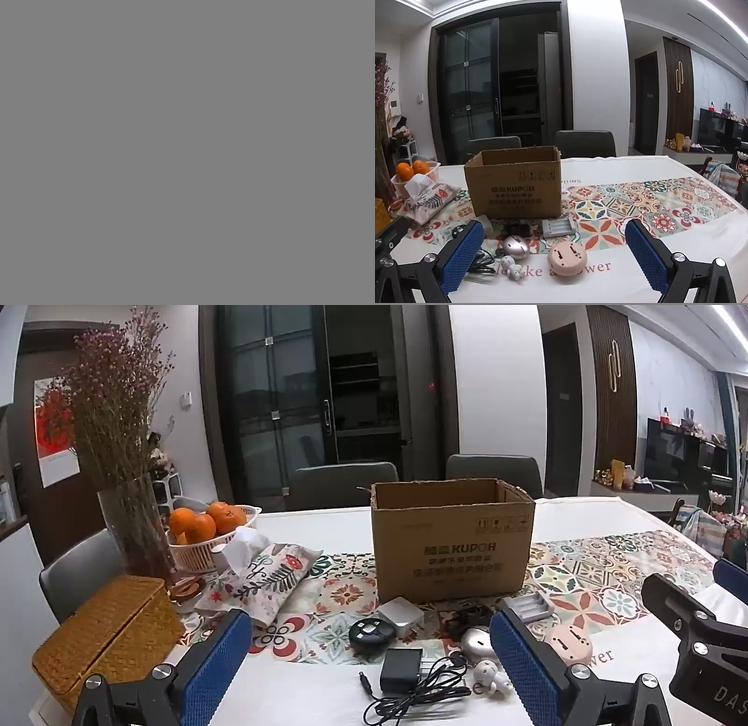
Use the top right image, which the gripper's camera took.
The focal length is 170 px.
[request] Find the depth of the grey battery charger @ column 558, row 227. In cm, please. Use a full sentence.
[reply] From where the picture was taken, the grey battery charger @ column 558, row 227 is about 37.3 cm away.
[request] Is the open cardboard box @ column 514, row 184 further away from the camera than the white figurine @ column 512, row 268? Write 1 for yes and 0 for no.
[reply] 1
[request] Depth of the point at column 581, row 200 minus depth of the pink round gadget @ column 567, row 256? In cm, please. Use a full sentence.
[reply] The depth of the point at column 581, row 200 exceeds that of the pink round gadget @ column 567, row 256 by 23.9 cm.
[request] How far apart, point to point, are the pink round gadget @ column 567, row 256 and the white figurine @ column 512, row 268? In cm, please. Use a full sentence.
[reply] The pink round gadget @ column 567, row 256 and the white figurine @ column 512, row 268 are 10.0 cm apart.
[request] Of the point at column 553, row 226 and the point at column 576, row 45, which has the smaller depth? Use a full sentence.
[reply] Between the point at column 553, row 226 and the point at column 576, row 45, the one that comes first in depth is the point at column 553, row 226.
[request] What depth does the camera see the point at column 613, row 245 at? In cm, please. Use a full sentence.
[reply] Judging by eye, the point at column 613, row 245 is 31.2 cm from the camera.
